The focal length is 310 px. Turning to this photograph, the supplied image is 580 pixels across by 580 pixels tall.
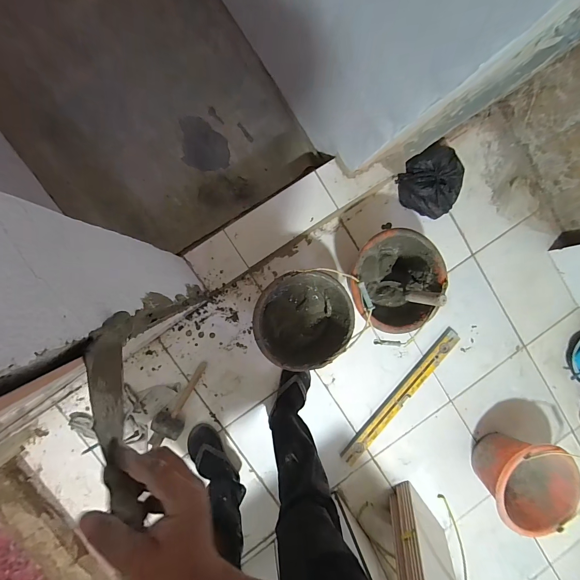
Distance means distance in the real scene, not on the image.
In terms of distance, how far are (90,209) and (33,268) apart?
1.043 metres

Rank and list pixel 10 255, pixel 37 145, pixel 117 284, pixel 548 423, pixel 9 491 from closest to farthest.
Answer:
pixel 10 255, pixel 117 284, pixel 9 491, pixel 37 145, pixel 548 423

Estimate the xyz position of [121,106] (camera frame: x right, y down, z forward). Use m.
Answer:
(-0.579, -0.630, 1.069)

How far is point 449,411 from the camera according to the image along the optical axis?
1.162 meters

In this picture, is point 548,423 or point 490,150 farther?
point 548,423

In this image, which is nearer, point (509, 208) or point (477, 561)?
point (509, 208)

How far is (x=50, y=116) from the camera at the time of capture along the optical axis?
104.2 cm

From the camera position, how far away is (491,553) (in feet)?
4.201

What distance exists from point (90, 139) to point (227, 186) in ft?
1.608

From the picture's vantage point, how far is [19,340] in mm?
160

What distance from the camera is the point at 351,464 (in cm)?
109.6

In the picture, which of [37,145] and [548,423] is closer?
[37,145]

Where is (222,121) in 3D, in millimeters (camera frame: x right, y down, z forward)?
(-241, -599, 1106)

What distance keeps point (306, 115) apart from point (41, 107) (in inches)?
34.70

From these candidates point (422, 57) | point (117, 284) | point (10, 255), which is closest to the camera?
point (10, 255)

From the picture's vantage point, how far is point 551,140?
1022 mm

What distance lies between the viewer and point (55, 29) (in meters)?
1.014

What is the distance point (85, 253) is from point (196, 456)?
33.94 inches

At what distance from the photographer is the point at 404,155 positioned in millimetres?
961

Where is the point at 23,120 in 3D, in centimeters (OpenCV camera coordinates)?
(-87.5, -55.5, 102.2)

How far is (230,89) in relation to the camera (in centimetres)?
110.0

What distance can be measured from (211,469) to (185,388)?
0.258m

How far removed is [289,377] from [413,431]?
52.0 centimetres
